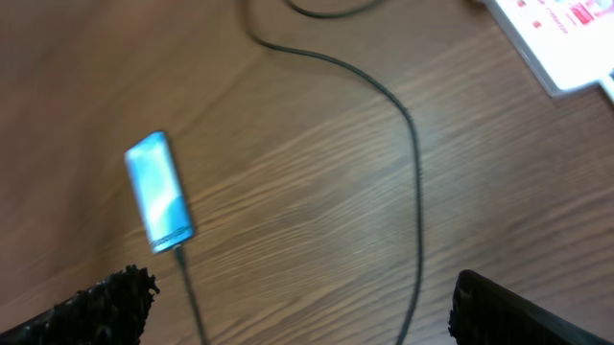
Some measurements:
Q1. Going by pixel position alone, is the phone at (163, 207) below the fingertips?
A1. no

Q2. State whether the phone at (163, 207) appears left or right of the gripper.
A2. left

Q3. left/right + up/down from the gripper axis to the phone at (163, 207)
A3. left 19.3 centimeters, down 14.9 centimeters

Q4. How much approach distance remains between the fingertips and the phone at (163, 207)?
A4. around 29.0 centimeters

